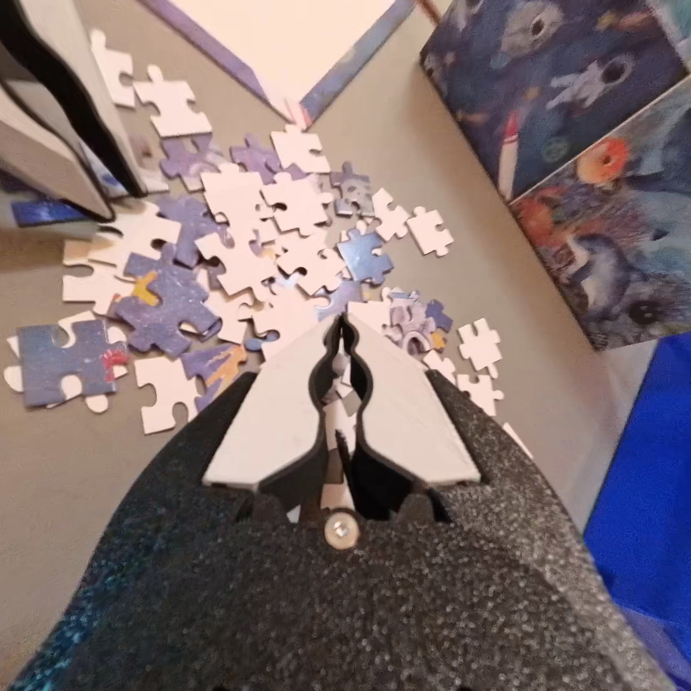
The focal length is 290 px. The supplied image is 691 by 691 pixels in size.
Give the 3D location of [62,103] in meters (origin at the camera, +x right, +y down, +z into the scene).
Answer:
(-0.104, -0.089, 0.106)

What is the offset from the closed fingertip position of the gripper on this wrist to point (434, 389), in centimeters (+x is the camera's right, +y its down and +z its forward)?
(2.8, 2.9, -6.4)

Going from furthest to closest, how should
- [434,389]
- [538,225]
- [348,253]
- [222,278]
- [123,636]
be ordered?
[538,225]
[348,253]
[222,278]
[434,389]
[123,636]

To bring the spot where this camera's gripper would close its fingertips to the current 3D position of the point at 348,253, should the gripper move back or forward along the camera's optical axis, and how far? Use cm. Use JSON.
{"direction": "forward", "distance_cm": 2.6}

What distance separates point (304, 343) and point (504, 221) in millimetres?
231

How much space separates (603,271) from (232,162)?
0.28m

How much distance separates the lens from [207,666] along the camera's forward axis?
0.04 m

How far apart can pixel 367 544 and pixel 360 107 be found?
264 mm

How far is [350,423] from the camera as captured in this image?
0.16 metres

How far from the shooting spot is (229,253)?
0.492 feet

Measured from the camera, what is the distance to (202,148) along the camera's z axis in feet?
0.52

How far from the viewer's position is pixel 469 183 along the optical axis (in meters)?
0.24

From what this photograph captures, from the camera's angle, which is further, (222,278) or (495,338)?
(495,338)

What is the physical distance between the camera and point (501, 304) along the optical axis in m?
0.22

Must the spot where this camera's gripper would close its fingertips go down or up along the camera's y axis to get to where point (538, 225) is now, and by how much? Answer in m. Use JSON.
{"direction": "up", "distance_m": 0.086}

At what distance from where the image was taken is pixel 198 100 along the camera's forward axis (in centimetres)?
16.4

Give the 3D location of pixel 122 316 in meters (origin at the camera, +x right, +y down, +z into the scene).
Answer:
(-0.097, -0.012, 0.127)

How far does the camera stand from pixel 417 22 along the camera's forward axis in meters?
0.26

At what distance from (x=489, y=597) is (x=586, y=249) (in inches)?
10.91

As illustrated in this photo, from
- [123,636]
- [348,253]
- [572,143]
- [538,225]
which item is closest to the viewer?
[123,636]

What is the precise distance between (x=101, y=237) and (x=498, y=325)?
0.796 ft

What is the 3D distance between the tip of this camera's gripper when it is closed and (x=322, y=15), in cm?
24.1

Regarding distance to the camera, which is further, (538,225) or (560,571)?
(538,225)

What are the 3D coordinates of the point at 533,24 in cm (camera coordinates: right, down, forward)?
(12.8, -21.7, 19.6)

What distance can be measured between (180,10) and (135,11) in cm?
2.5

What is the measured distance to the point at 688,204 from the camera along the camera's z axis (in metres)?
0.19

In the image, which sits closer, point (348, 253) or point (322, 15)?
point (348, 253)
